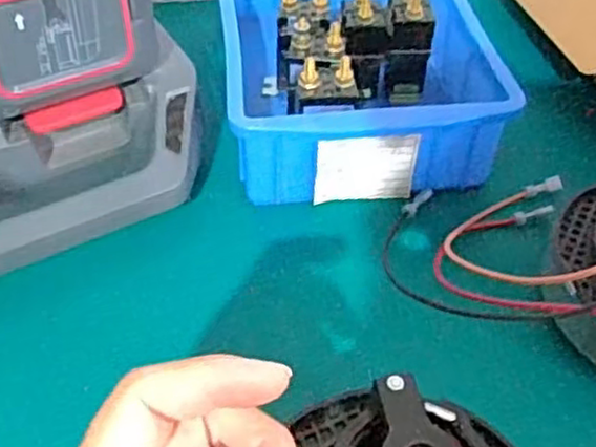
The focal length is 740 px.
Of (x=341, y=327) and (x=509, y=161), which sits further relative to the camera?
(x=509, y=161)

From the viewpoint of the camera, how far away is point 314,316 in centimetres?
42.4

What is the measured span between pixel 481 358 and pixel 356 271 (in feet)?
0.285

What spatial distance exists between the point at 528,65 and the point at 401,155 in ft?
0.674

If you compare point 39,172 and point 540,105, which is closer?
point 39,172

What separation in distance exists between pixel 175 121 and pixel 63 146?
0.232 ft

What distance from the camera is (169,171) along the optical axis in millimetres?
435

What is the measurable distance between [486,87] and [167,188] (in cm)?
21.4

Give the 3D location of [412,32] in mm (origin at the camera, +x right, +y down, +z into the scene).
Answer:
(79, -132, 504)

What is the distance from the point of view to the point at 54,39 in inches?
15.29

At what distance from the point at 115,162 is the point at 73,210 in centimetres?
4.8

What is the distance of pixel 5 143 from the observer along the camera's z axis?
41.7 cm

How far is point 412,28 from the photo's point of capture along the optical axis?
503 millimetres

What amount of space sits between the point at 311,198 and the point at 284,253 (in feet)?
0.137

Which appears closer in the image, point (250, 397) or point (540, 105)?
point (250, 397)

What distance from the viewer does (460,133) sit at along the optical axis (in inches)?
17.96

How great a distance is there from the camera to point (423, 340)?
0.418 meters

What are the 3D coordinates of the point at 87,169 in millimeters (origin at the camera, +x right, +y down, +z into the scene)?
(-128, -34, 453)

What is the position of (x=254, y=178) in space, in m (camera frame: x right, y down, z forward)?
(-0.027, -0.028, 0.455)

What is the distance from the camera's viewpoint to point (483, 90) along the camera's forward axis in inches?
18.89

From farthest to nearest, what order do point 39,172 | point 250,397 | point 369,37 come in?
1. point 369,37
2. point 39,172
3. point 250,397

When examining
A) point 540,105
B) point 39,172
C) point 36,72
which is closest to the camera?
point 36,72

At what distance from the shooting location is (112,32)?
1.320 feet
